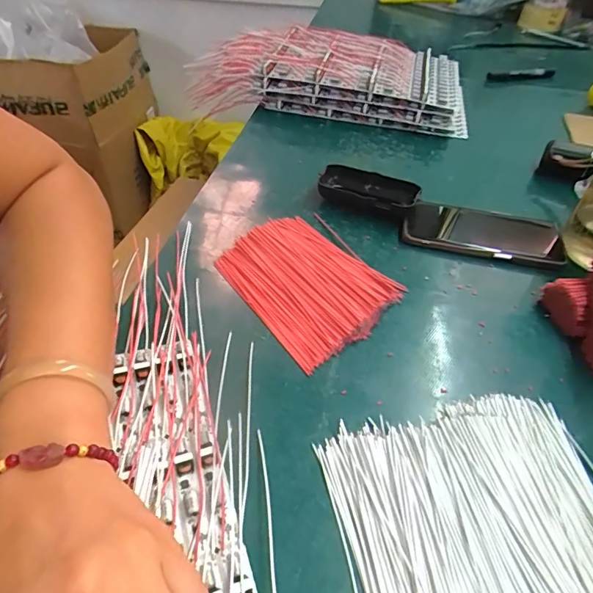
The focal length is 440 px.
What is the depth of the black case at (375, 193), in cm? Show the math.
Edge pixels: (318, 179), (414, 204)
Physical span: about 11.0 cm
Span in the image = sqrt((414 - 318)^2 + (204 - 179)^2) = 99 px
Depth = focal length * physical span / span in the image = 440 * 11.0 / 99 = 48.9 cm
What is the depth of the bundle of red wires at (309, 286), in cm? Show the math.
Edge pixels: (265, 222), (363, 338)
Physical span: about 13.7 cm
Span in the image = sqrt((363 - 265)^2 + (338 - 222)^2) = 152 px
Depth = focal length * physical span / span in the image = 440 * 13.7 / 152 = 39.7 cm
